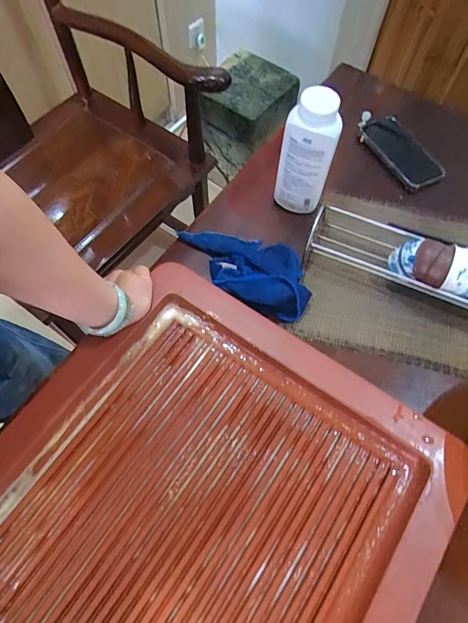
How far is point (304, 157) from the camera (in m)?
0.544
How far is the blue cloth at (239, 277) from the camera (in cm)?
59.0
